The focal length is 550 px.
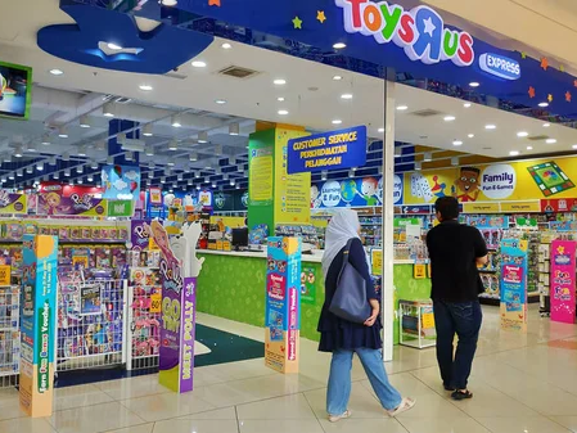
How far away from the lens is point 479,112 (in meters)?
8.90

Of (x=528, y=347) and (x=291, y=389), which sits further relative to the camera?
(x=528, y=347)

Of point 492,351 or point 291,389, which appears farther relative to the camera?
point 492,351

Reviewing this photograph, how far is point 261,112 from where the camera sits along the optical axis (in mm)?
9005

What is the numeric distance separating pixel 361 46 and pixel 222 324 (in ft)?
14.5

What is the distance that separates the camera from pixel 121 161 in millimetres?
16538

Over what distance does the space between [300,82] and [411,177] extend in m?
8.87

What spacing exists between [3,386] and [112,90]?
14.7 feet

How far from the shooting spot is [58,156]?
720 inches

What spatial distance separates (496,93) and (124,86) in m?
4.81

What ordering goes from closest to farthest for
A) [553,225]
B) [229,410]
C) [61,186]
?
[229,410] → [553,225] → [61,186]

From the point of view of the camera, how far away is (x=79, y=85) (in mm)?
7353

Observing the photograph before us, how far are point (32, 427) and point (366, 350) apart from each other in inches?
93.2

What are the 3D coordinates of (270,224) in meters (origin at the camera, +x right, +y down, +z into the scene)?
(-0.33, 0.14, 9.94)

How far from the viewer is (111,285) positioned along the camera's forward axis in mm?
5054

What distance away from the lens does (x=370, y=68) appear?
18.4 ft

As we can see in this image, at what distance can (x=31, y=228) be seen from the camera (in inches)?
250

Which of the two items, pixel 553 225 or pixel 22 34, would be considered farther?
pixel 553 225

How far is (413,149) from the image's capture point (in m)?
14.5

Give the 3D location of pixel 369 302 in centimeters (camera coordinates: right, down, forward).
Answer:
(56, 60, 383)

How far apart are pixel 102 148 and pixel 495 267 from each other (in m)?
11.5

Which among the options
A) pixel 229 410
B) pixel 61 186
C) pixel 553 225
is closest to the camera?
pixel 229 410

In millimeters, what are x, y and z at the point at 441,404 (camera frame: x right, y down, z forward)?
(1210, 1490, 4424)
